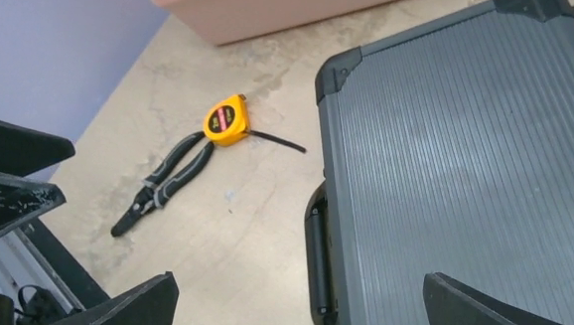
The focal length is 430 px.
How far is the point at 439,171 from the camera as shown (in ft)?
0.978

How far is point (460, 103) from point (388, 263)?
0.423 feet

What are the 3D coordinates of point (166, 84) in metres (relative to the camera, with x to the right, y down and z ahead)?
(-0.181, -0.116, 0.659)

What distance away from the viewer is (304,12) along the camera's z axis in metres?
0.544

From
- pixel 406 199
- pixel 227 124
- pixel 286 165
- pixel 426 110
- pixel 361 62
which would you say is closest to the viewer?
pixel 406 199

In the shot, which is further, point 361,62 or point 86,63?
point 86,63

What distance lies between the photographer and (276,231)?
0.457 meters

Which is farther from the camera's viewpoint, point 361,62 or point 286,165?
point 286,165

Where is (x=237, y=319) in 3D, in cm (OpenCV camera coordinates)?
(-4.9, 15.8, 43.4)

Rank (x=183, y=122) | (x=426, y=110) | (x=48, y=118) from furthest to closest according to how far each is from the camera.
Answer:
1. (x=48, y=118)
2. (x=183, y=122)
3. (x=426, y=110)

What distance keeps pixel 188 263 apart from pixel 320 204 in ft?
0.591

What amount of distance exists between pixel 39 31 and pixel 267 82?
1.151ft

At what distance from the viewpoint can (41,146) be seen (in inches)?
13.31

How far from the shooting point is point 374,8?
1.735 feet

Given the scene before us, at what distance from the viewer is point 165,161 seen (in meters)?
0.569

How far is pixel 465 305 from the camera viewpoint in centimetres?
10.5

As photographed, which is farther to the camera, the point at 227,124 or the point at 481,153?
the point at 227,124

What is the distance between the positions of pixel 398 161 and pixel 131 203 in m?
0.396

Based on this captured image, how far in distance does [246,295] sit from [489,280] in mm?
256

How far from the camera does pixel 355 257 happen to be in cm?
30.0

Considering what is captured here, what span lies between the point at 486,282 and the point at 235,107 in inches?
14.40

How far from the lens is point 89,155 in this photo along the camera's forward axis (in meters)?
0.673

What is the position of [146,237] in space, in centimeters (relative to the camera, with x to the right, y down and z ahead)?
(-17.4, 9.3, 54.2)
